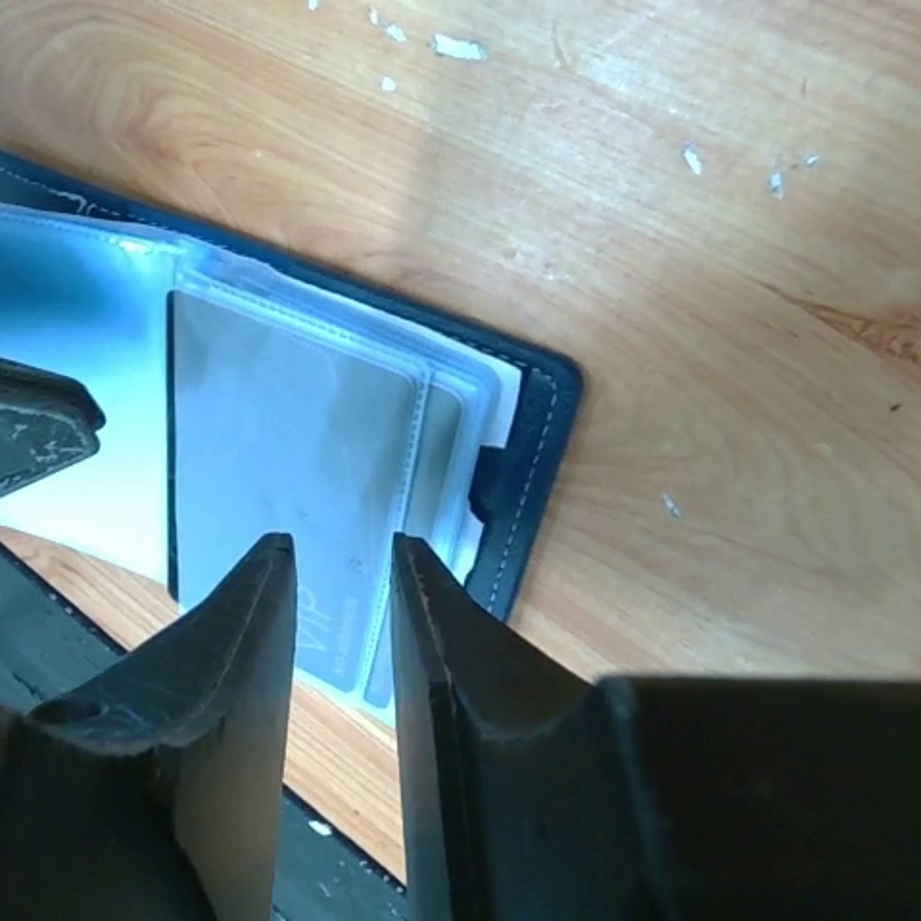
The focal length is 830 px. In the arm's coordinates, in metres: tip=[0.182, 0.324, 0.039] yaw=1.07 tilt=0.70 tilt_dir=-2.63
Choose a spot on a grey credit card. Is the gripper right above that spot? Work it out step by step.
Grey credit card: at (296, 417)
Where the gripper would land: (341, 528)
Gap right in the picture ≈ -0.008 m
Gap up in the picture ≈ 0.022 m
Picture right, in the arm's axes = (cos(yaw), sin(yaw)) = (cos(1.07), sin(1.07)) = (0.480, 0.877)
Picture up, in the arm's axes = (-sin(yaw), cos(yaw)) = (-0.877, 0.480)
Move = gap right × picture right + gap up × picture up = -0.008 × (0.480, 0.877) + 0.022 × (-0.877, 0.480) = (-0.023, 0.004) m
Goal = tip + move = (0.182, 0.324) + (-0.023, 0.004) = (0.159, 0.328) m
Length of the move = √((-0.023)² + 0.004²) = 0.023 m
Lined up (within 0.02 m)? 0.023 ≥ 0.02, so no
